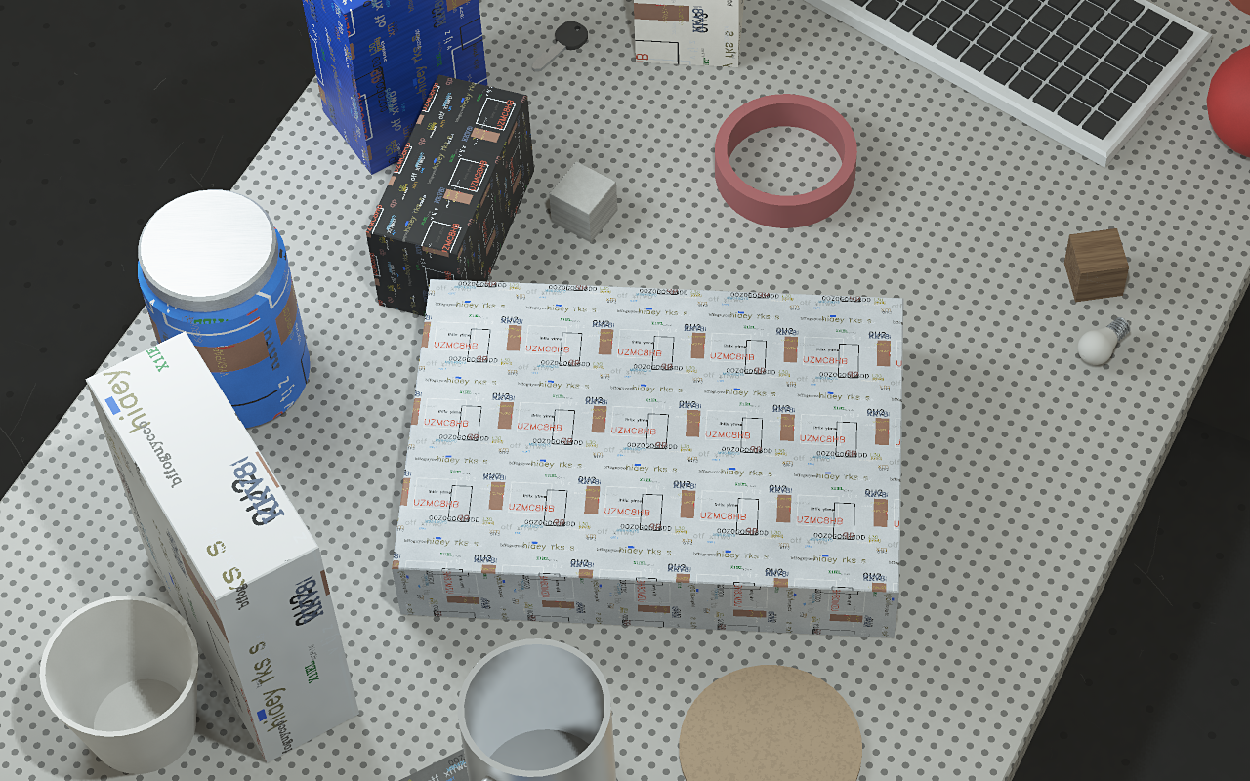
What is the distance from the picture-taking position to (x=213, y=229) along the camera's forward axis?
1579 millimetres

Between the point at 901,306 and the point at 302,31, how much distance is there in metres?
1.30

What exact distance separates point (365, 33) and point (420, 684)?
0.40 meters

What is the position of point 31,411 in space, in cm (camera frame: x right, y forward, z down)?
(-55.7, 254.6, 2.0)

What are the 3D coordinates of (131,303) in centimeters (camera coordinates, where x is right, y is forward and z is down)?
(-47.5, 261.2, -8.4)

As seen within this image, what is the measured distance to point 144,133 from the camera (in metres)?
2.73

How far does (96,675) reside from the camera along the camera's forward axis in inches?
60.99

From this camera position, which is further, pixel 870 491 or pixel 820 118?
pixel 820 118

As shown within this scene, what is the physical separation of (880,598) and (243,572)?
37.2 cm

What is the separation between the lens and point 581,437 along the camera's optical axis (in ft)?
5.22

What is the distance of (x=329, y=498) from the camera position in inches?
64.53

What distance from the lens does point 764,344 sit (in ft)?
5.33

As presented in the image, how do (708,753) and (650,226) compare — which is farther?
(650,226)

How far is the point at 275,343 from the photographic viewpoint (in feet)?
5.29

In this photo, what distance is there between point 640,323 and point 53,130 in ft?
4.14

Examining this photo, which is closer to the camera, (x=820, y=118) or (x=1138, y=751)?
(x=820, y=118)

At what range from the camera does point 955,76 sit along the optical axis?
5.885ft
